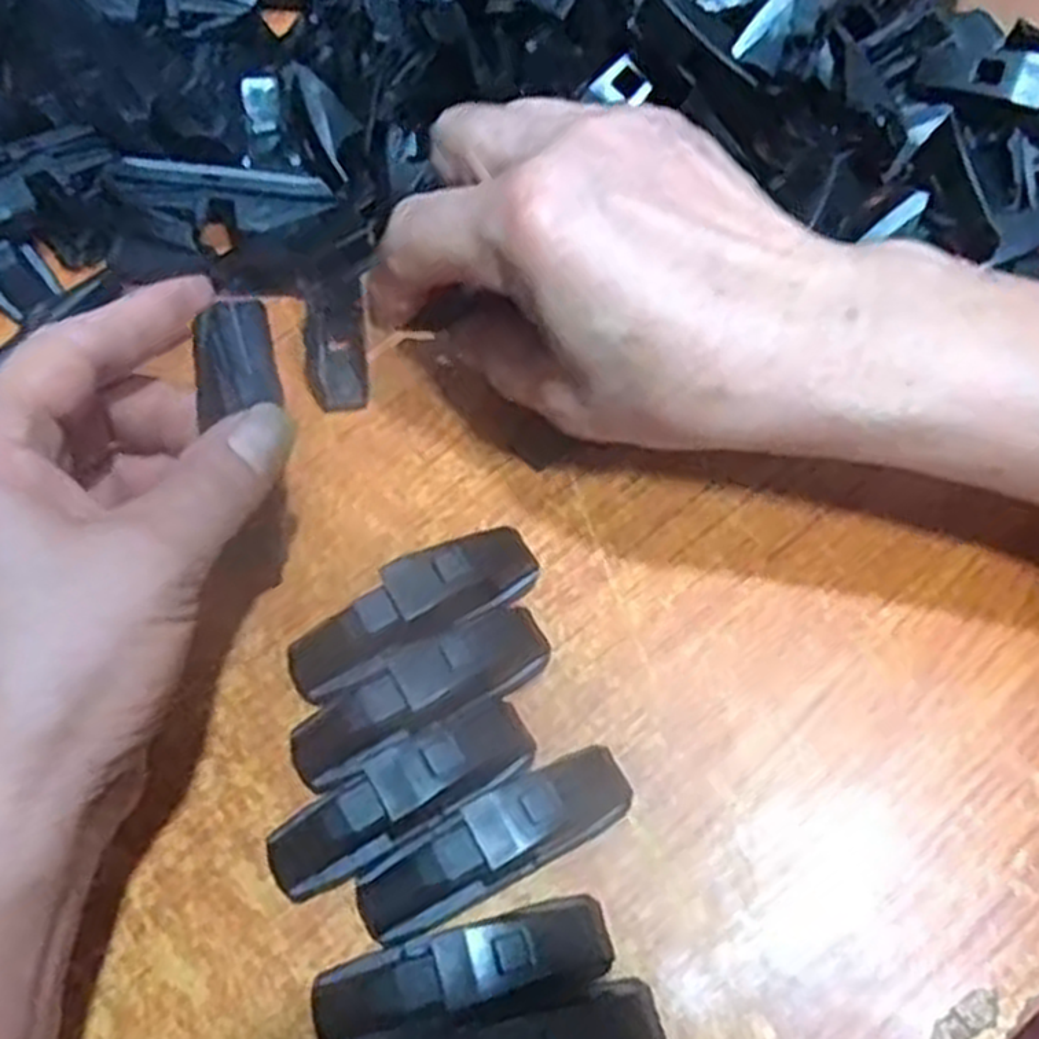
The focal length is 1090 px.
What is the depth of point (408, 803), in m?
0.276
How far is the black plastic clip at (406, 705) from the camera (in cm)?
29.6
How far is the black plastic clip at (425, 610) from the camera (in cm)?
30.6
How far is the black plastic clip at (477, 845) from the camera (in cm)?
28.0
